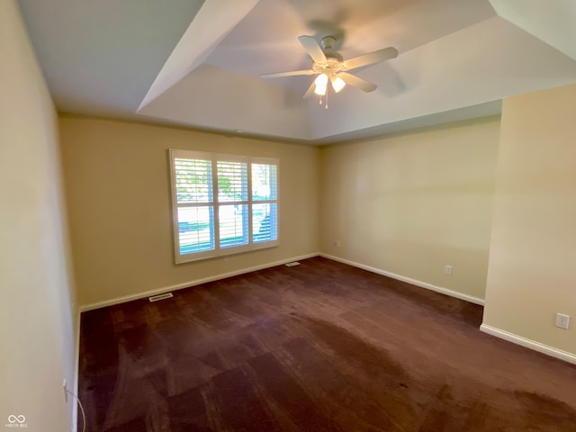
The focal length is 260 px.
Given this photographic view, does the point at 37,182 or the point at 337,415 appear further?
the point at 337,415

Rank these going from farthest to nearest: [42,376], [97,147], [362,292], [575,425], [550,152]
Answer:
1. [362,292]
2. [97,147]
3. [550,152]
4. [575,425]
5. [42,376]

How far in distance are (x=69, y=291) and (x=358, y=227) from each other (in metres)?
4.01

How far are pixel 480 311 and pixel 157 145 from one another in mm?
4512

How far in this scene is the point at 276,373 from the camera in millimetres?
2080

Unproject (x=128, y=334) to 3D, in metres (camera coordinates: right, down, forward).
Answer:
(-1.61, 1.19, 2.62)

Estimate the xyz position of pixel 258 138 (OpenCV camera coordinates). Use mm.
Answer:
(-475, -1265, 4227)

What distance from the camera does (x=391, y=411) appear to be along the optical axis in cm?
174

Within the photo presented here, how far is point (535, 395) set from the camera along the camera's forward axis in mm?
1875

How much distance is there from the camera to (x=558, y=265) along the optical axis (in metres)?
2.25

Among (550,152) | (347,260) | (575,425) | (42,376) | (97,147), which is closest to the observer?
(42,376)

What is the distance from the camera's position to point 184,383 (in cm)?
198

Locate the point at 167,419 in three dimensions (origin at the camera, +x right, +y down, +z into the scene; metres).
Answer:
(-0.77, 1.31, 1.68)

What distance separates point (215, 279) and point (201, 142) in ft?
6.84

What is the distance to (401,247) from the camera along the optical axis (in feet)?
13.3

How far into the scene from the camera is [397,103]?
3.06 metres

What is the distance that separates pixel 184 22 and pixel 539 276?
332 centimetres

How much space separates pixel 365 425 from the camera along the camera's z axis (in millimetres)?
1640

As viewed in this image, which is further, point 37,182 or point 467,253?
point 467,253

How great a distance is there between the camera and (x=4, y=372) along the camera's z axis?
657mm

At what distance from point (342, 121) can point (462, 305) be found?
289cm

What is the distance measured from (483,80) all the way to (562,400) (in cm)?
262

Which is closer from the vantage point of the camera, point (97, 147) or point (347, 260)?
point (97, 147)
